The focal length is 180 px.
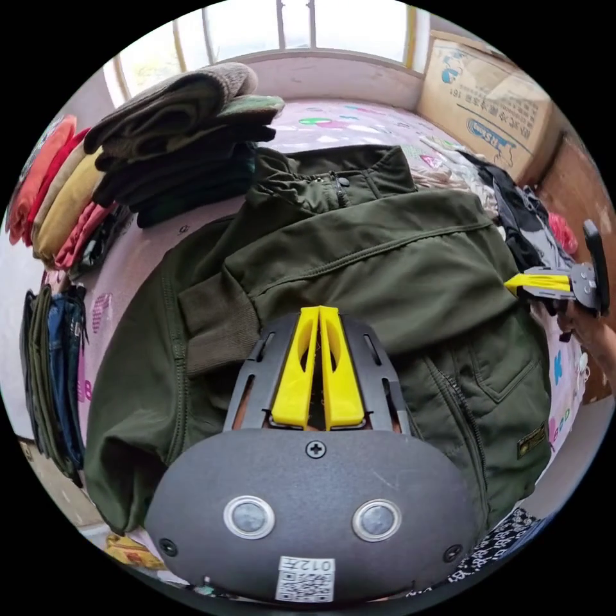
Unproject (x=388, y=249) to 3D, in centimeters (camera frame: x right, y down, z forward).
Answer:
(10.0, -8.3, 21.3)

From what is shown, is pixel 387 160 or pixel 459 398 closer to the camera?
pixel 459 398

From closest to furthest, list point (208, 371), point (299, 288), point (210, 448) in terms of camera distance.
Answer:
point (210, 448) → point (208, 371) → point (299, 288)

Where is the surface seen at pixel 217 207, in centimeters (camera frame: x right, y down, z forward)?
(-18.8, -21.4, 30.0)

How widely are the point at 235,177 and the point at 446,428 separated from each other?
0.515 m

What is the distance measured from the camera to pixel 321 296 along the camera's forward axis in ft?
0.659

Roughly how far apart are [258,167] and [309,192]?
0.088 metres

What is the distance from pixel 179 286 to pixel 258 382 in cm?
20.0

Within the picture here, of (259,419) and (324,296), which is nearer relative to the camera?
(259,419)

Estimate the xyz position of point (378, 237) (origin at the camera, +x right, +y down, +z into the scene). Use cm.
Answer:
(9.0, -10.3, 22.0)

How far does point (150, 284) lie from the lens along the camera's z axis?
0.643 ft

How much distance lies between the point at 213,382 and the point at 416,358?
0.717 ft

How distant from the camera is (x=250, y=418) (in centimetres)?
6.0

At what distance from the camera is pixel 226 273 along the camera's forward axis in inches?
8.00

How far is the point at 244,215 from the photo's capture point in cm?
22.3

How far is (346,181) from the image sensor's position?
0.845ft

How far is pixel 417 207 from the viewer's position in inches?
9.15

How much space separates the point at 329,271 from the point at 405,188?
21.6 centimetres

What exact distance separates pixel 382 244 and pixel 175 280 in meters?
0.275

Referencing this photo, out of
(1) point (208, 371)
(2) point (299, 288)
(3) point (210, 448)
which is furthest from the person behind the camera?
(2) point (299, 288)

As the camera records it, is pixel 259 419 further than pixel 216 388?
No

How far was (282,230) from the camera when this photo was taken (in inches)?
8.70

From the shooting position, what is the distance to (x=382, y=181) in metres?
0.250
